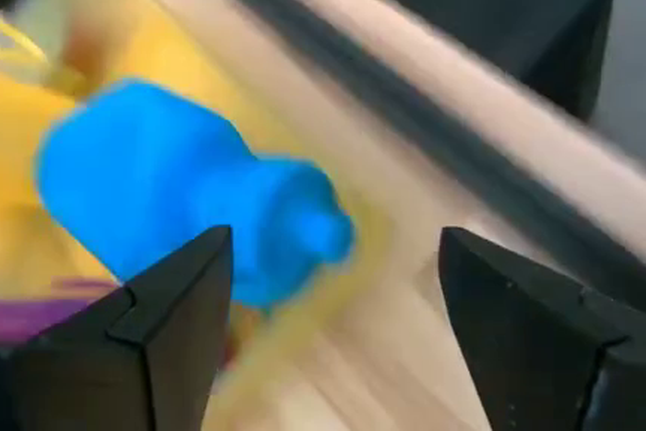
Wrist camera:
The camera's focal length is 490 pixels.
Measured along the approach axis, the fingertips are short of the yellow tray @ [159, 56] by 24.0 centimetres.
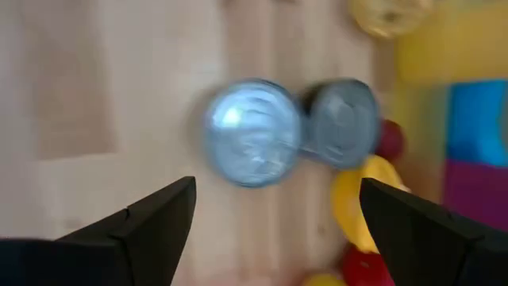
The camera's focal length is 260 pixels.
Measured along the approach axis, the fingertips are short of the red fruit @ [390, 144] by 15.4 centimetres.
